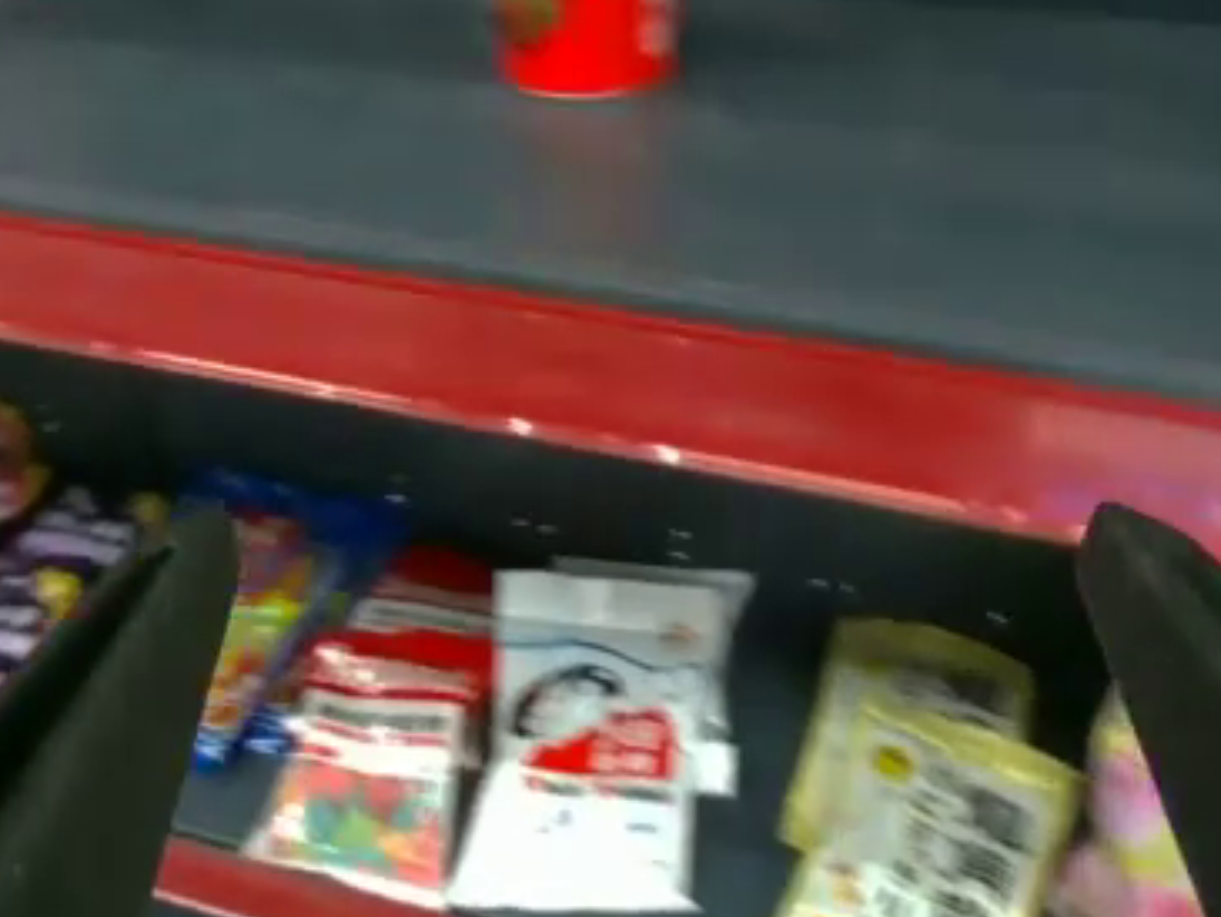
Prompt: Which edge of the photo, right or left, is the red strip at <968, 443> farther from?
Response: Left.

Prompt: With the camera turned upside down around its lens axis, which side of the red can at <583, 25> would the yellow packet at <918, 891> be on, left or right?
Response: Left.

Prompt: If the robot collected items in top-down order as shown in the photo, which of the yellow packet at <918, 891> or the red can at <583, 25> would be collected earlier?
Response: The red can.

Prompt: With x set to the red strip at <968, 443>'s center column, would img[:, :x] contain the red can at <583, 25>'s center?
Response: Yes.

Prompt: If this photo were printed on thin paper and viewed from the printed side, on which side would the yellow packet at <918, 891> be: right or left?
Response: Right.

